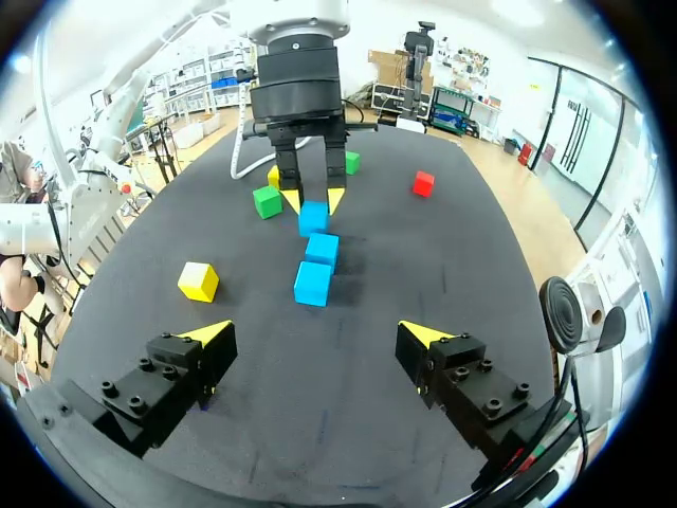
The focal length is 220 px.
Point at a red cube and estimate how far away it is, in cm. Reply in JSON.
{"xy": [424, 182], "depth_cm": 32.9}
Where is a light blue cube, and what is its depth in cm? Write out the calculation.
Location: (313, 279)
Edges: (309, 304), (315, 264)
Apparent size = √((315 - 309)² + (304 - 264)²) = 40 px
Actual size ≈ 3.8 cm
Depth = focal length · actual size / apparent size = 220 · 3.8 / 40 = 20.9 cm
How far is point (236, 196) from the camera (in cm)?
33.2
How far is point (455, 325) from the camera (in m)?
0.20
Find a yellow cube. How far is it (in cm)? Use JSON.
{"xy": [198, 280], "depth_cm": 19.1}
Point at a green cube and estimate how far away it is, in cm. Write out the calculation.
Location: (267, 196)
Edges: (263, 187), (273, 215)
Apparent size = √((273 - 263)² + (215 - 187)²) = 30 px
Actual size ≈ 4.1 cm
Depth = focal length · actual size / apparent size = 220 · 4.1 / 30 = 30.1 cm
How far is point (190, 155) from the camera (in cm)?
220.5
